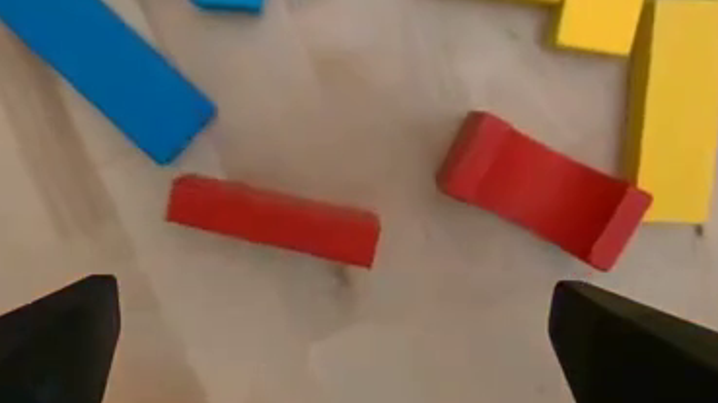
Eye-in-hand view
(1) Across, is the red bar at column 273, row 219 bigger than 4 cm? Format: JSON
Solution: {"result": false}
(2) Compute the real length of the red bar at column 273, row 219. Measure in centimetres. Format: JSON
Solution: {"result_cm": 7.5}
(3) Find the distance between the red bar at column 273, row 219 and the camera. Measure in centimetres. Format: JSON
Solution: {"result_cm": 22.3}
